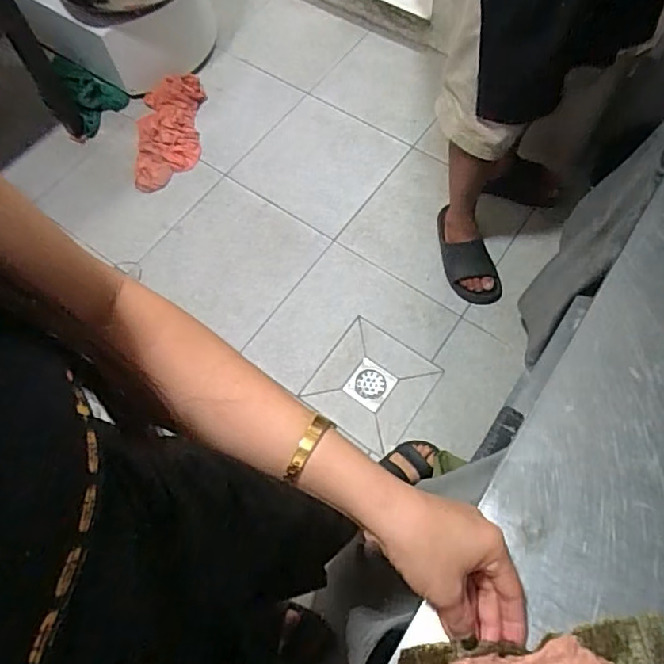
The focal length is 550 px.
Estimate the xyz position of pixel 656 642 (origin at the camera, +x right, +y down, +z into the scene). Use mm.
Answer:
(221, 208, 393)

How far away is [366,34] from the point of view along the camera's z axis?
176.8cm

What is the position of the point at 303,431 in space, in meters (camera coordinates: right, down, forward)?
(-0.017, 0.060, 0.357)

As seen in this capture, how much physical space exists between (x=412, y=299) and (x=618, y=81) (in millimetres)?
708

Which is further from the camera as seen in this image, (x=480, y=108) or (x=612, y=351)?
(x=480, y=108)

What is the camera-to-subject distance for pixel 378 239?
4.857 feet

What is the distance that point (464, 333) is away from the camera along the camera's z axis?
1364 mm

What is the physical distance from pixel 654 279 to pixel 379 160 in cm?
118.1

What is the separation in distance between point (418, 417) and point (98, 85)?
1.389 m

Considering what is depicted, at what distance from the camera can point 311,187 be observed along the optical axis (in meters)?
1.582

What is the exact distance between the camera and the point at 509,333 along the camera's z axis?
4.405ft

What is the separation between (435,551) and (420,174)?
133.5 centimetres

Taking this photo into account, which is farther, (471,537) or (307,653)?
(307,653)

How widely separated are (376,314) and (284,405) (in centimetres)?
106.3

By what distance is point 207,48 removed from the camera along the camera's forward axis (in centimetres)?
169.0

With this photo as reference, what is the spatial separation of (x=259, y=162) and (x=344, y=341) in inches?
25.79

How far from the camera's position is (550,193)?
1.475 meters

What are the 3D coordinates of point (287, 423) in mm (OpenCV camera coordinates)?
(-27, 55, 356)

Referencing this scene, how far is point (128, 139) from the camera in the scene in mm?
1645

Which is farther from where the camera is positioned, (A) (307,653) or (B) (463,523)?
(A) (307,653)

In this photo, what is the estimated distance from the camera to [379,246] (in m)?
1.473

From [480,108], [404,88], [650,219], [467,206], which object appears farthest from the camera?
[404,88]

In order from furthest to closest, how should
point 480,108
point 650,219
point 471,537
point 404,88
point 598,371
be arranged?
point 404,88
point 480,108
point 650,219
point 598,371
point 471,537
